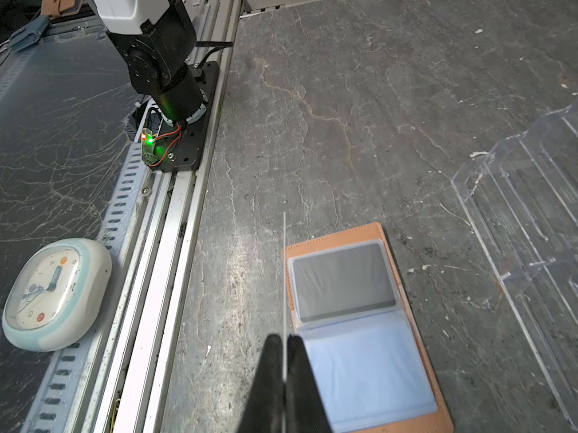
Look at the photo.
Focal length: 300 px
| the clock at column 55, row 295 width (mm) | 93 |
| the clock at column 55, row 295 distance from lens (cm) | 29.7 |
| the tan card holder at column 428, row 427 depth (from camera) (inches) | 8.6 |
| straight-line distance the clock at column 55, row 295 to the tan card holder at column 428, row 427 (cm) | 34.8 |
